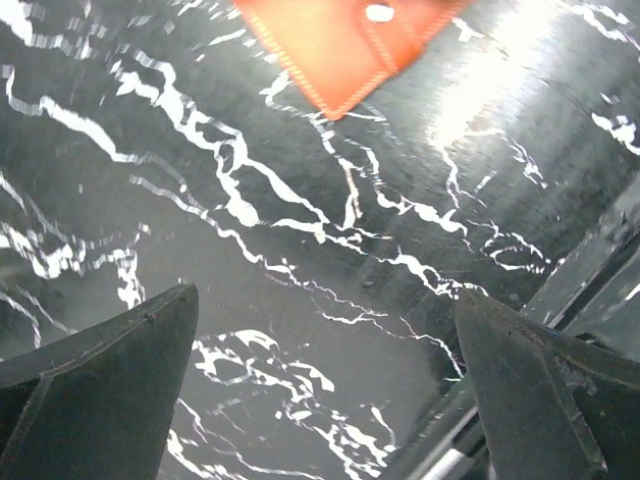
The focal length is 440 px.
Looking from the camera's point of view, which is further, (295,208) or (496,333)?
(295,208)

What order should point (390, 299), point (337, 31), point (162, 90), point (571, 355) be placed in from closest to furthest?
1. point (571, 355)
2. point (337, 31)
3. point (162, 90)
4. point (390, 299)

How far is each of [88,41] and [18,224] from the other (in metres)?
0.124

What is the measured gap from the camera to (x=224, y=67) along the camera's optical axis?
0.801 ft

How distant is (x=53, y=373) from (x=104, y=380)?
15 millimetres

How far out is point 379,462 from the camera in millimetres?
328

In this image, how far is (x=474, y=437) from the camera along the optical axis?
318 millimetres

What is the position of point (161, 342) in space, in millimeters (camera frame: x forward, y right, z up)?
(120, -43, -28)

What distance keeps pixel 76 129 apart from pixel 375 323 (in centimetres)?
21.7

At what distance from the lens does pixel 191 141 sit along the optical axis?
0.847 ft

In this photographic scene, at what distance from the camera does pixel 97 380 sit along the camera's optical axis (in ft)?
0.288

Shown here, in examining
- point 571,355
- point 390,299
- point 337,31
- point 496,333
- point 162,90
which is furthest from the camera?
point 390,299

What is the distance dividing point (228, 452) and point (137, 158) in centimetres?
22.4

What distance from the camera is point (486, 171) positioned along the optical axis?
0.254 metres

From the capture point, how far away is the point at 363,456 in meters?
0.327

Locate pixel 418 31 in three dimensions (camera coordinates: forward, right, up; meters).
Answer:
(0.224, 0.050, 0.107)

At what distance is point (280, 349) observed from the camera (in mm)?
300

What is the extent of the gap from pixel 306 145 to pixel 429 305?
128 millimetres

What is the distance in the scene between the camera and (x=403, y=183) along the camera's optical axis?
0.850ft

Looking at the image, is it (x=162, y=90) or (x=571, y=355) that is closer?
(x=571, y=355)

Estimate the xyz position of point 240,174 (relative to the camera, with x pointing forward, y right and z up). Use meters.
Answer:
(0.263, -0.047, 0.039)

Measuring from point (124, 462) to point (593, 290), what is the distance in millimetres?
286
